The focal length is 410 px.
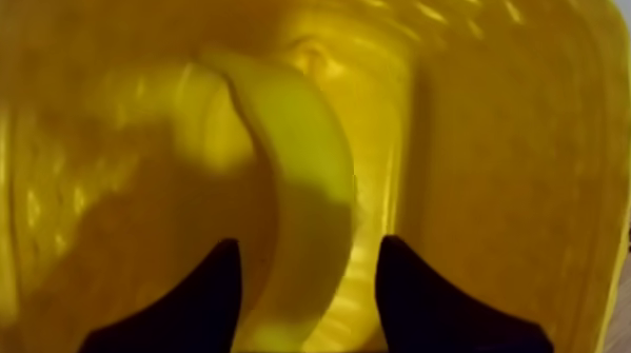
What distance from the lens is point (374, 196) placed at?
198mm

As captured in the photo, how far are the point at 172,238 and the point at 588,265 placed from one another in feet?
0.549

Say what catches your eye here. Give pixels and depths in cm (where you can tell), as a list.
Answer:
- yellow basket (508, 183): 15.2 cm
- banana (297, 183)

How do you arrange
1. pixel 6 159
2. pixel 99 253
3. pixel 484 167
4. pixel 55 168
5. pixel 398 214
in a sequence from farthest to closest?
1. pixel 398 214
2. pixel 484 167
3. pixel 99 253
4. pixel 55 168
5. pixel 6 159

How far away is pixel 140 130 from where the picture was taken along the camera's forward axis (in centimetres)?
15.8

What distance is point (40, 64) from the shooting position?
99mm

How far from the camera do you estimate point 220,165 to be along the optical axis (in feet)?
0.595

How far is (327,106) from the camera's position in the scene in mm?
188

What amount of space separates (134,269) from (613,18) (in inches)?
7.89

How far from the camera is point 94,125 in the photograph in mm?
134

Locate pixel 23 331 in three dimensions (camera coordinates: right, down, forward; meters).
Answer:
(-0.090, 0.048, 0.096)

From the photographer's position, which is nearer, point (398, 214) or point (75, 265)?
point (75, 265)

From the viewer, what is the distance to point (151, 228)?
0.166 metres

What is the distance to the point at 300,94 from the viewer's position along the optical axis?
0.182 metres

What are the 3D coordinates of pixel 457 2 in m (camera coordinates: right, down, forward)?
(0.055, -0.066, 0.140)

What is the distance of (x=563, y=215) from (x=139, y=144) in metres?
0.167
